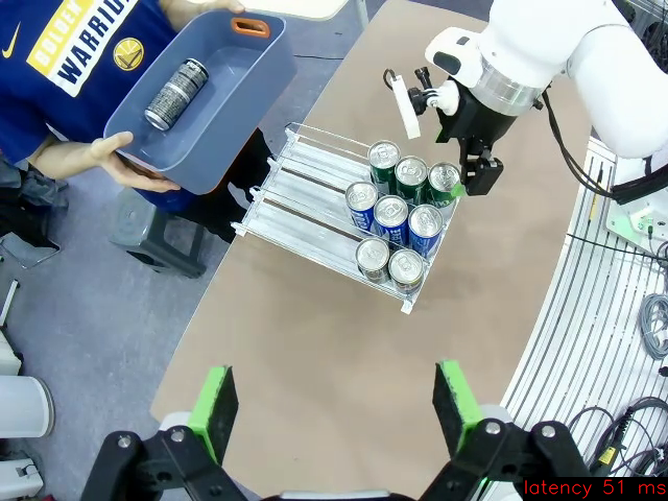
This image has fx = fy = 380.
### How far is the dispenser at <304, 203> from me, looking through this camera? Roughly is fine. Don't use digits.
twenty-nine inches

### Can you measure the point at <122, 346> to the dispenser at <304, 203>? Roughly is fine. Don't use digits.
sixty-one inches

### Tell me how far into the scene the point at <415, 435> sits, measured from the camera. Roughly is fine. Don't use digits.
twenty-three inches

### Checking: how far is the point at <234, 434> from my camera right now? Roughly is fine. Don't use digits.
twenty-six inches

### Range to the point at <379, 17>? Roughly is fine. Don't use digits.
thirty-three inches

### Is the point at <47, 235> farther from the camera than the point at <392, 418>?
yes

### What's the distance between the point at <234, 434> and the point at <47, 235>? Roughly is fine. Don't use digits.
eighty-nine inches

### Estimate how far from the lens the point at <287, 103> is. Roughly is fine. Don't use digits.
seventy-six inches

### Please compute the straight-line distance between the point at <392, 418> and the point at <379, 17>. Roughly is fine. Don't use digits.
thirty-six inches

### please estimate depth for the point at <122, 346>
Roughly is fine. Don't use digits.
sixty-seven inches

